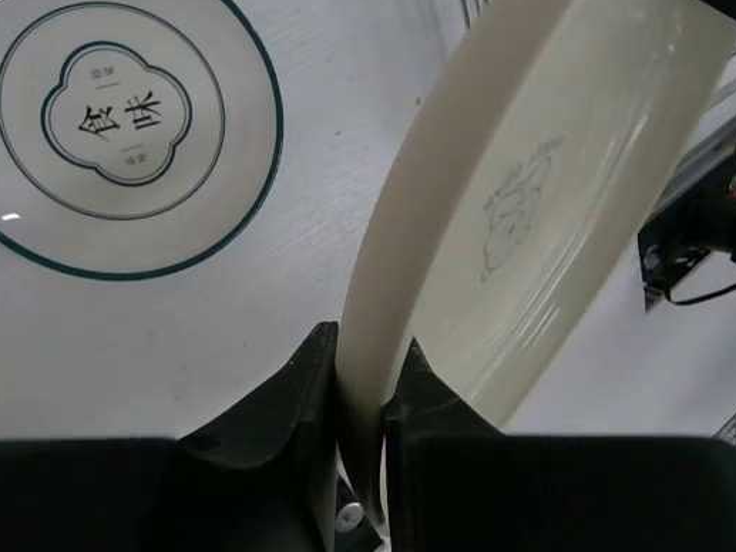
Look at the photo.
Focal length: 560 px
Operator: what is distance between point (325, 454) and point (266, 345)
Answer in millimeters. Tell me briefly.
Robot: ~316 millimetres
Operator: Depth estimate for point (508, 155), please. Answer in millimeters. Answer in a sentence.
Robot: It's about 155 millimetres away.
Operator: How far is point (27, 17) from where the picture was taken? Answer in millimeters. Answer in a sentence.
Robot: Point (27, 17) sits about 276 millimetres away.
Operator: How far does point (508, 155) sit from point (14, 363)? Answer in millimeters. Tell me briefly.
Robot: Around 311 millimetres, point to point.
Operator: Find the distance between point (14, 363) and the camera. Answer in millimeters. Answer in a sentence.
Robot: That's 327 millimetres.
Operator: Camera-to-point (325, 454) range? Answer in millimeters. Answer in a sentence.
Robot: That's 102 millimetres.
